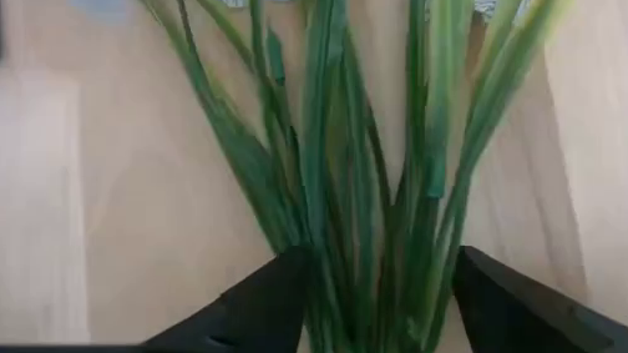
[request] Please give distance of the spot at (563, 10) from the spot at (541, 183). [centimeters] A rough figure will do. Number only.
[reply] 4
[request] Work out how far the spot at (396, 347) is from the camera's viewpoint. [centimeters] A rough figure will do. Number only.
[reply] 10
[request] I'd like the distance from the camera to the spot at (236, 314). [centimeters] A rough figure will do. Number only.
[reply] 7
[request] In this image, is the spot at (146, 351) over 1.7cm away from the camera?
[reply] yes
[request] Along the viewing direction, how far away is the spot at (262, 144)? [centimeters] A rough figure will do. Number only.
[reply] 10
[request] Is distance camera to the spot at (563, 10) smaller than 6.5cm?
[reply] no
